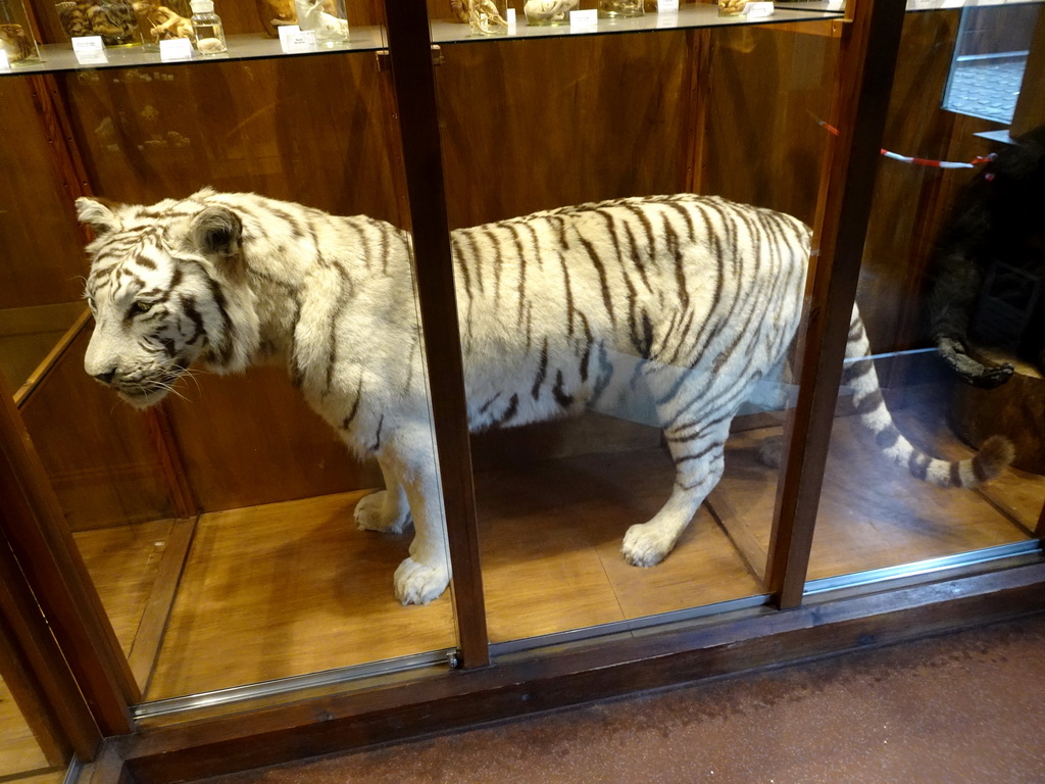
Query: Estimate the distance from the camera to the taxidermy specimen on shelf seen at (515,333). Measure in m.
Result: Roughly 2.23 m.
